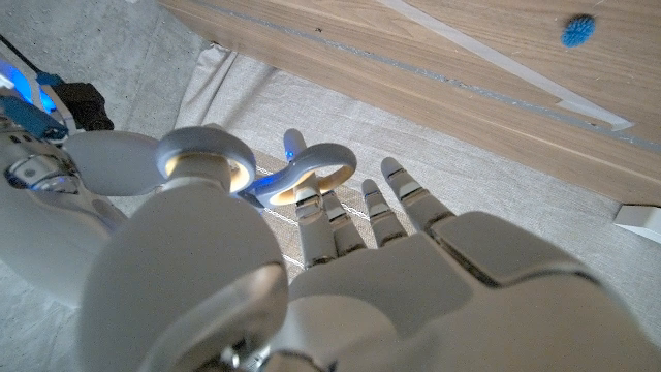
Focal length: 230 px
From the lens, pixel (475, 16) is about 24.3 cm away.
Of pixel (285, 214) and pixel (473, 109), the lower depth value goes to pixel (473, 109).
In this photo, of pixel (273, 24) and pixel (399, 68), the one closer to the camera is pixel (399, 68).
